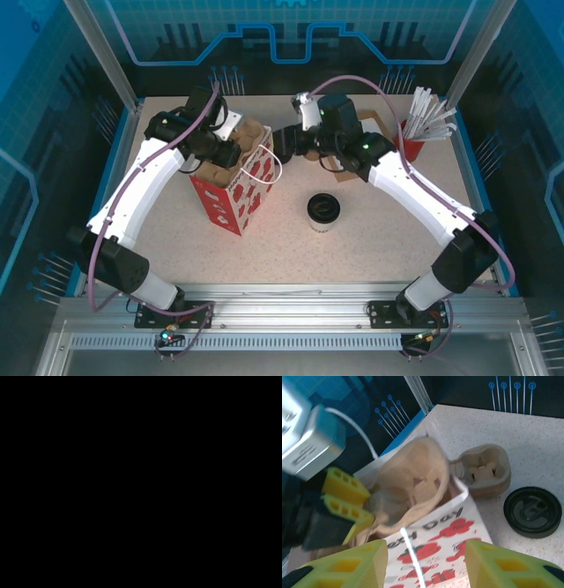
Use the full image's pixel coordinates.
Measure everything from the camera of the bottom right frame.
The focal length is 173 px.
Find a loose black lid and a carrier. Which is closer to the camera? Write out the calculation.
Loose black lid: pixel (533, 511), depth: about 31.6 cm
Carrier: pixel (410, 477), depth: about 22.8 cm
Compare the depths: 22.8 < 31.6
Closer to the camera: carrier
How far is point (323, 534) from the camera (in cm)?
15.4
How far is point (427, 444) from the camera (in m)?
0.196
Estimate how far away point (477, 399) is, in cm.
56.9
